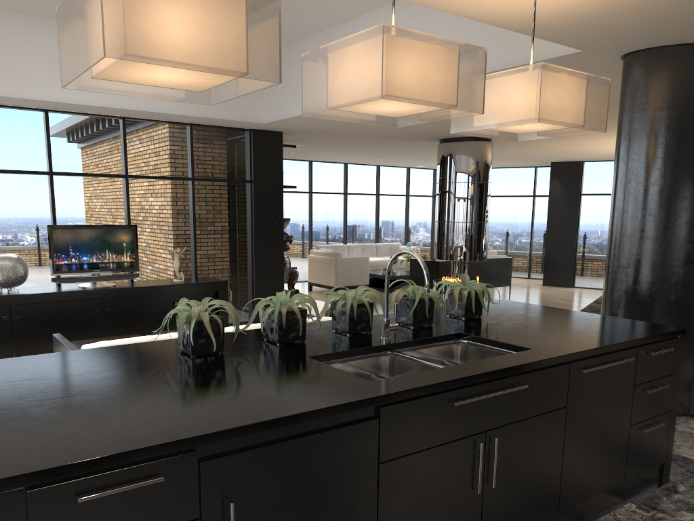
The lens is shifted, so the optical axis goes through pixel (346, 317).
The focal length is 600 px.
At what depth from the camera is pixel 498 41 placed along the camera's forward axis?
4.66m

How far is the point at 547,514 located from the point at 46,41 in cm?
652

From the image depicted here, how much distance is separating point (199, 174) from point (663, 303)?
19.5ft

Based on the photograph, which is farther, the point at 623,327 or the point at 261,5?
the point at 623,327

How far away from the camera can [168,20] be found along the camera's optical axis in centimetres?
168

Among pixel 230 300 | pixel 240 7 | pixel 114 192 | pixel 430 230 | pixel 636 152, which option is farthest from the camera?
pixel 430 230

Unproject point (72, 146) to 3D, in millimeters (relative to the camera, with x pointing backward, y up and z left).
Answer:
(-7055, 2023, 3241)

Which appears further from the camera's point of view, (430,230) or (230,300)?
(430,230)

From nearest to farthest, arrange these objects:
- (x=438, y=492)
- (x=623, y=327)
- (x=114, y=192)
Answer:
(x=438, y=492), (x=623, y=327), (x=114, y=192)

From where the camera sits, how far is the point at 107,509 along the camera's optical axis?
1.44 metres

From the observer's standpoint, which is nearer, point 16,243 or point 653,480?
point 653,480

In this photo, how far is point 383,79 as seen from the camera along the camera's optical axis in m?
2.14

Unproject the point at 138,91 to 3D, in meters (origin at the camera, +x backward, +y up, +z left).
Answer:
(-2.17, 0.82, 0.76)

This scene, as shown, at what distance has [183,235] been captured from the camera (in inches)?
315

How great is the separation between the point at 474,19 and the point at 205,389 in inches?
108

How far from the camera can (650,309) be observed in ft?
13.9

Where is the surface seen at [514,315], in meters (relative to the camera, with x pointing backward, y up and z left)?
(-3.39, 0.01, -0.95)

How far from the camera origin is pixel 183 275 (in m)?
7.57

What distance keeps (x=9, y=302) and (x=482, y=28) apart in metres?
5.27

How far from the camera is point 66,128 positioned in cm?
699

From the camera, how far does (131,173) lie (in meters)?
7.50

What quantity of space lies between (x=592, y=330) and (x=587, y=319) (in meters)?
0.30

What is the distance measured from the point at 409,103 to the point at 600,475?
1891mm
